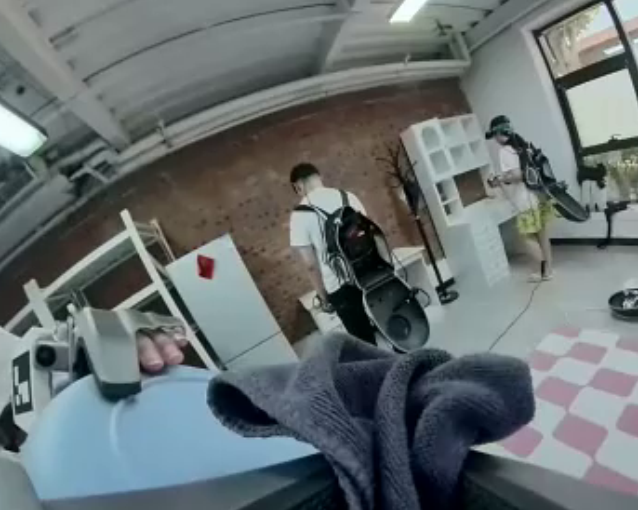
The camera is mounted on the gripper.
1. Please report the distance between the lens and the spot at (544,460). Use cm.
26.7 cm
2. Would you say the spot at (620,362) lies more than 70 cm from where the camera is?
No
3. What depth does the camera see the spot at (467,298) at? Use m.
2.629 m
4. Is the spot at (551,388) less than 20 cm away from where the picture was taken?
No
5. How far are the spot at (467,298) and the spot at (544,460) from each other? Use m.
2.651 m
